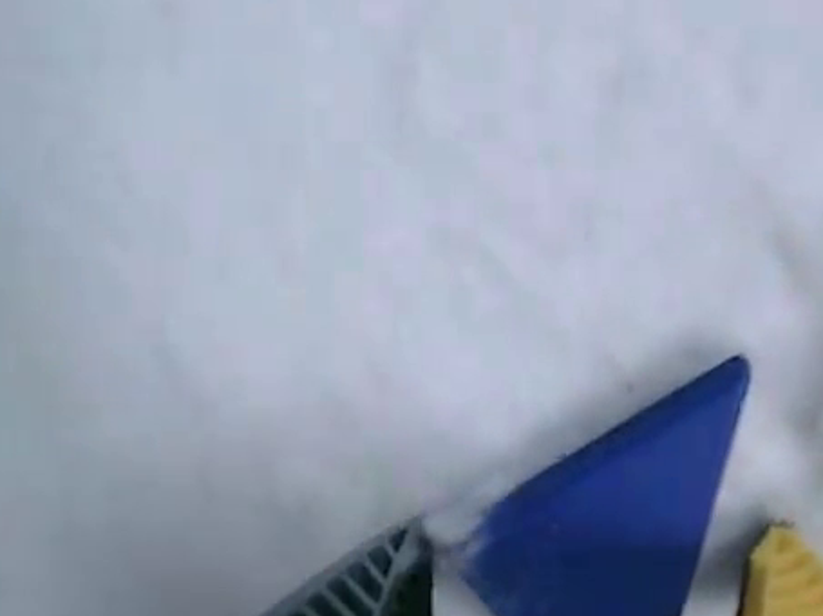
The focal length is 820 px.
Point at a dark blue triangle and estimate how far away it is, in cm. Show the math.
Pixel: (581, 564)
Endpoints: (490, 511), (693, 571)
Size in the image = sqrt((693 - 490)^2 + (571 - 511)^2) = 212 px
Physical size ≈ 3.1 cm
Distance = focal length * physical size / size in the image = 820 * 3.1 / 212 = 12.0 cm
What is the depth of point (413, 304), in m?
0.112
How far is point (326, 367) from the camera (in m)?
0.116
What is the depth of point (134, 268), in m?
0.110
